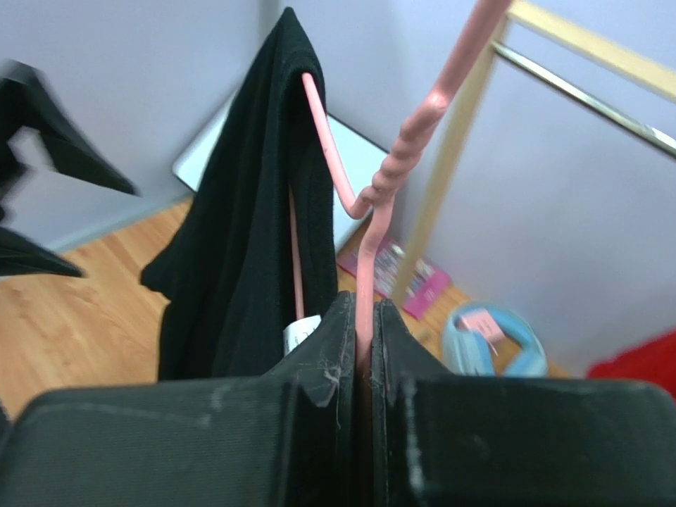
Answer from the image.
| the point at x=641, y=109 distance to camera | 0.522 metres. |
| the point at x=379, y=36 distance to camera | 0.769 metres. |
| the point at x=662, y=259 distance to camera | 0.602 metres. |
